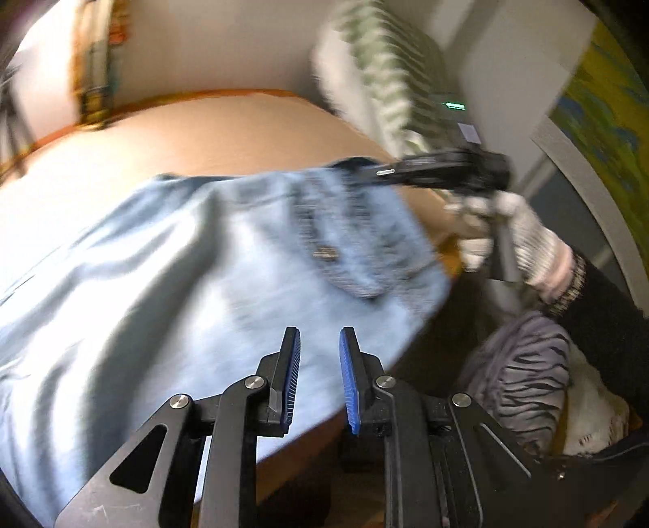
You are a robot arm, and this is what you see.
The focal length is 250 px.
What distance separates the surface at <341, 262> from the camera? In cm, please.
21.1 cm
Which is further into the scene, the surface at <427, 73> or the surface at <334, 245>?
The surface at <427, 73>
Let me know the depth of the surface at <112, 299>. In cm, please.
13.8 cm
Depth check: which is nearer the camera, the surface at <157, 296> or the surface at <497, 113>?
The surface at <157, 296>
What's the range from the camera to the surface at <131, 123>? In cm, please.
30.3 cm
